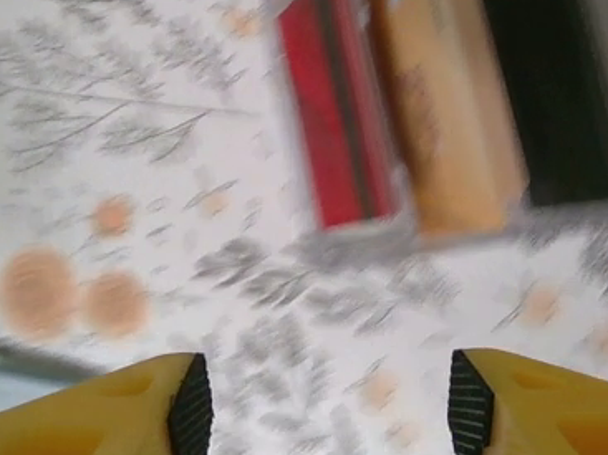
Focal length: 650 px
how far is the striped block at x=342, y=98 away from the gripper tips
133 mm
